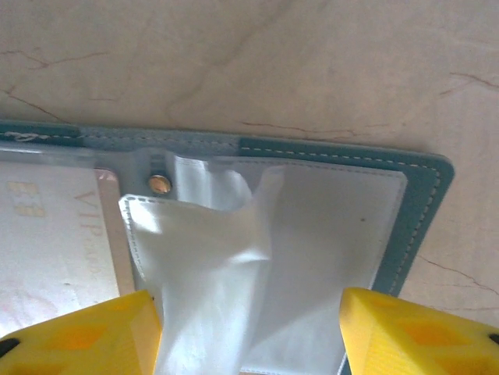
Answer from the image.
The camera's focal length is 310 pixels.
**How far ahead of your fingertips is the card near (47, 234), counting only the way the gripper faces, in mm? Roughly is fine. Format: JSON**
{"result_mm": 10}

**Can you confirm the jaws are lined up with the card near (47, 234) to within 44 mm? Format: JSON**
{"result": false}

